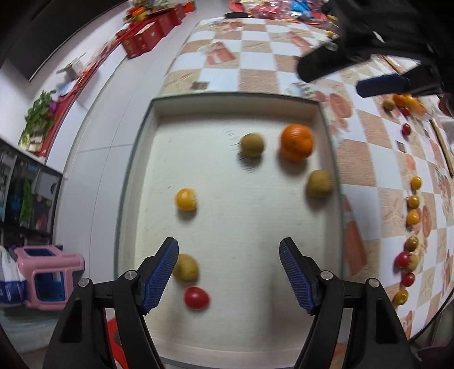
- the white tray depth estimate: 6.8 in.
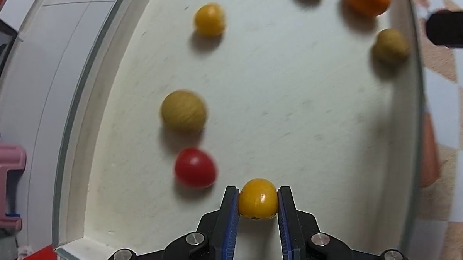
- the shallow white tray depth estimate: 6.0 in.
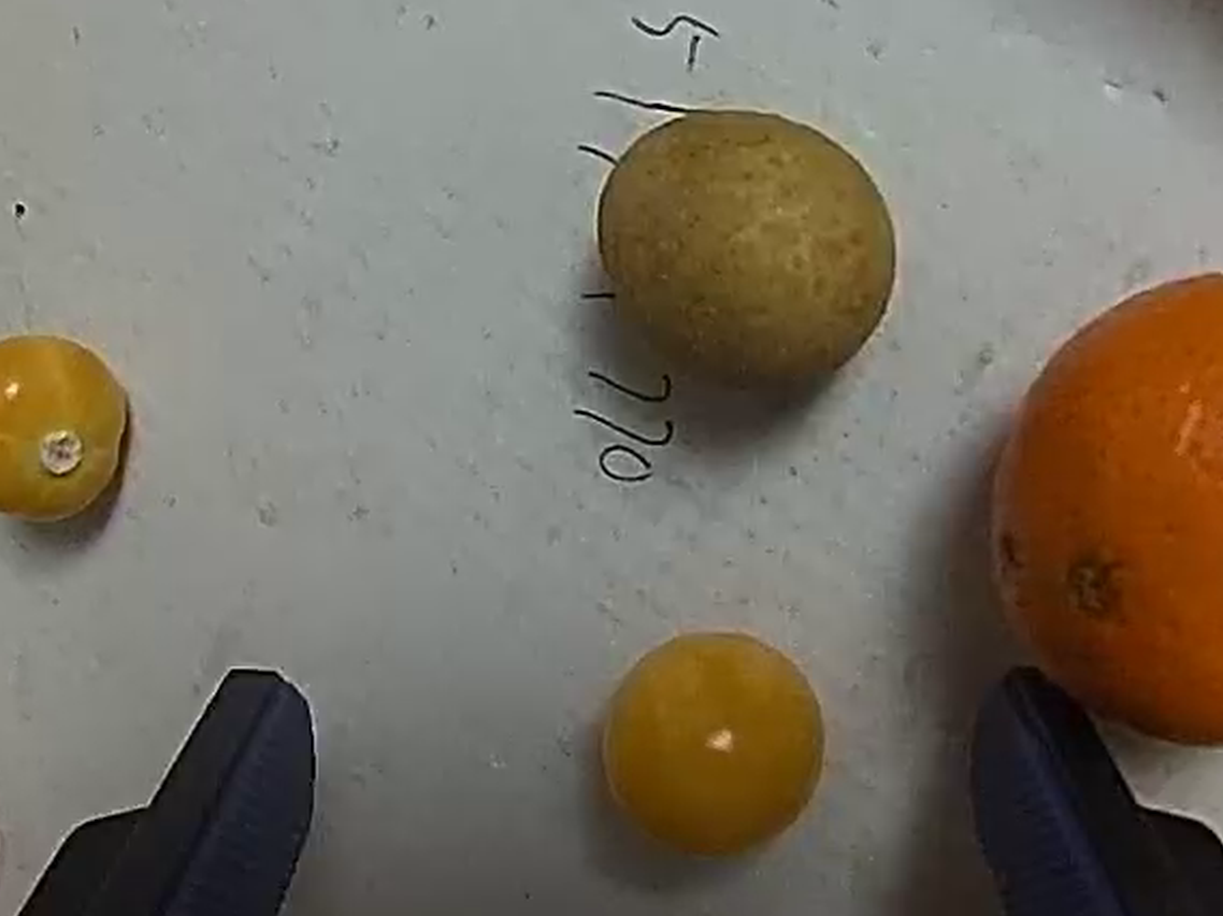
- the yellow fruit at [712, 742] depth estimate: 4.6 in.
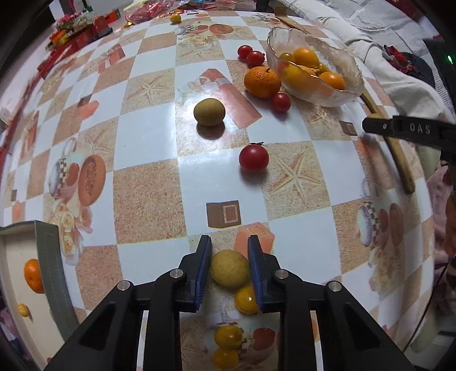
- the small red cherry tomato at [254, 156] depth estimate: 5.0 in.
